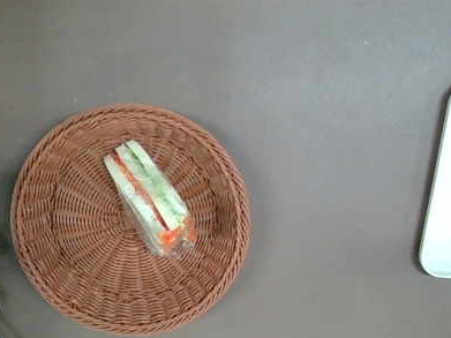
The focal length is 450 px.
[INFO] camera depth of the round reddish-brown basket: 59.4 cm
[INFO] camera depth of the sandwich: 49.6 cm
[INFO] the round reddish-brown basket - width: 29.4 cm
